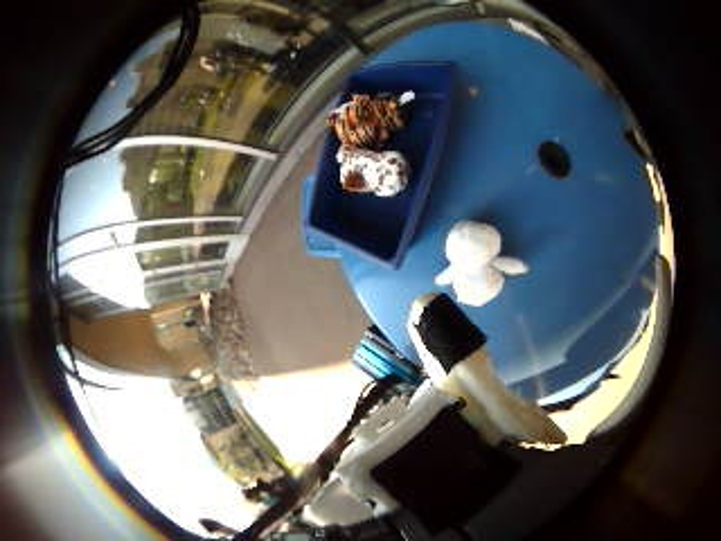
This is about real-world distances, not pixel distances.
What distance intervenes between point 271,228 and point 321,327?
1.421m

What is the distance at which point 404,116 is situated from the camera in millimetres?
260

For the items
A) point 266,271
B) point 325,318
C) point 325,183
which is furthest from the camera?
point 266,271

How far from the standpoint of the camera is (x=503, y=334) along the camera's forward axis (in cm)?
26.0

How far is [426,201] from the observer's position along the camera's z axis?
0.315 metres

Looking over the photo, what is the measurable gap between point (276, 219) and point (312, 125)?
3.983 ft

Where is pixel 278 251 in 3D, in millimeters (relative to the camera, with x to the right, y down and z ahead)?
(-1030, -191, 2062)

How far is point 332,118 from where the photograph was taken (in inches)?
10.63

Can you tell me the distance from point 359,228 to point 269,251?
2188 millimetres

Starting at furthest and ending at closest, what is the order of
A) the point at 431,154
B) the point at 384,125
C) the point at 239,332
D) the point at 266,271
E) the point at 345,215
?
the point at 239,332, the point at 266,271, the point at 345,215, the point at 384,125, the point at 431,154

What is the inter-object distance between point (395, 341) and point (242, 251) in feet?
10.889

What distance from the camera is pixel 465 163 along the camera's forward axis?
258 millimetres

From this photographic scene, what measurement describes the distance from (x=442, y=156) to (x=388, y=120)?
12.6 cm

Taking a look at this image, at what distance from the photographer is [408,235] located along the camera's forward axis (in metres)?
0.253

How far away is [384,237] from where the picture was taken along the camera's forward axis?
14.77 inches

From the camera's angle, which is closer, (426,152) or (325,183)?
(426,152)

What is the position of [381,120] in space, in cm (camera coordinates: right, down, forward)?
(4.3, -27.8, 26.3)

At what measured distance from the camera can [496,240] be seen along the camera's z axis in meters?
0.204

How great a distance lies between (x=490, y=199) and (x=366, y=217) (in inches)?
10.30

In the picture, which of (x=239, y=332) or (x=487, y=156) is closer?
(x=487, y=156)

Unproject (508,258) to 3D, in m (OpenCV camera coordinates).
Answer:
(0.225, -0.012, 0.208)

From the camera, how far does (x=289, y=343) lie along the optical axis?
7.371ft
